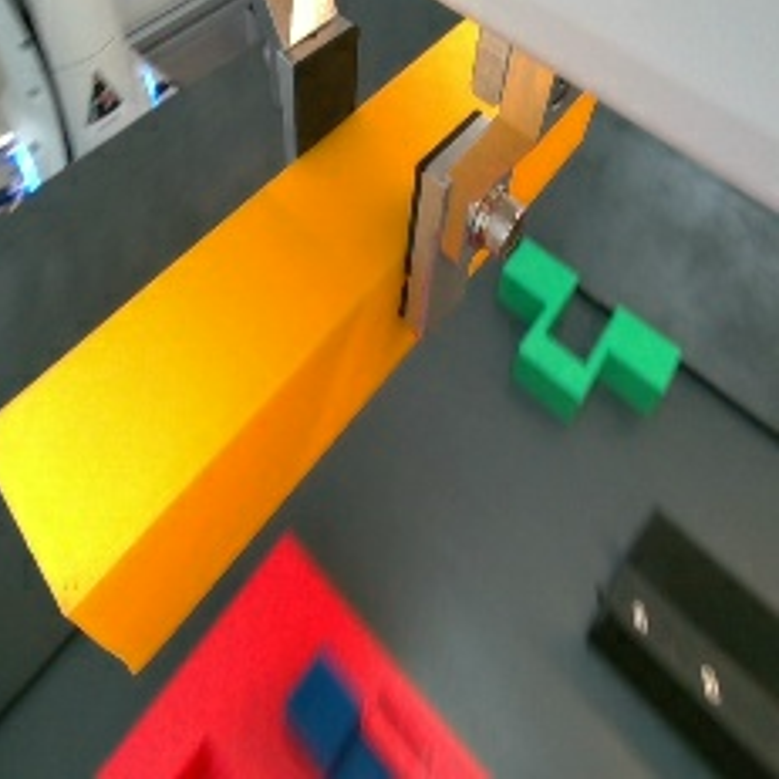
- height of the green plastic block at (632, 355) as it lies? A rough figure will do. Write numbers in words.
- Three centimetres
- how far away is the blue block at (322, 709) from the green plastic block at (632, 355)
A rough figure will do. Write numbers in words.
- Thirty-six centimetres
